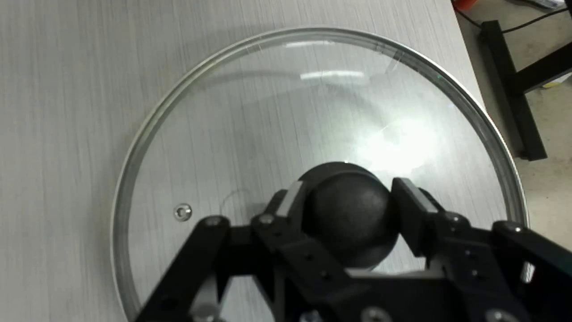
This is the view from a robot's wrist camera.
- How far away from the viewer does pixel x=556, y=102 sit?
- 1.219 meters.
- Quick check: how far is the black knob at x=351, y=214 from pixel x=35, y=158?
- 0.210 meters.
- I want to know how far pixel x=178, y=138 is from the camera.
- 0.227 meters.
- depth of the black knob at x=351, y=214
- 0.151 meters.
